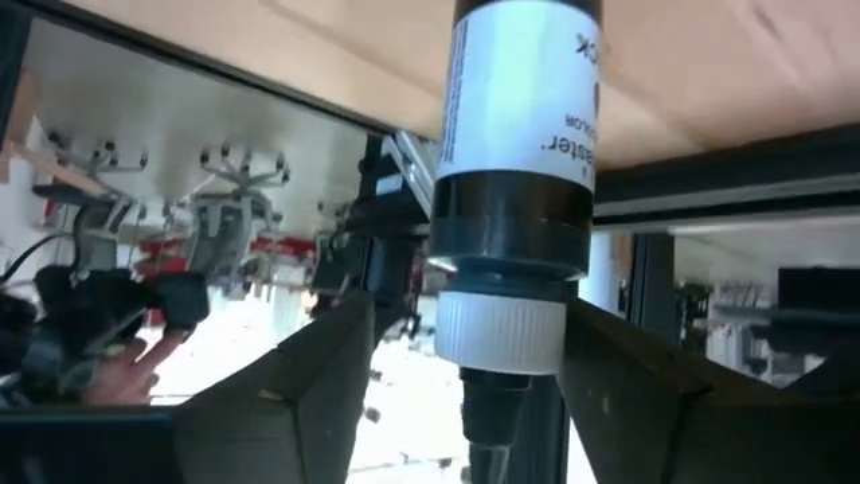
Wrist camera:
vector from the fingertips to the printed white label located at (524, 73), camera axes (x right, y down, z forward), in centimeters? (0.9, -5.2, -2.2)
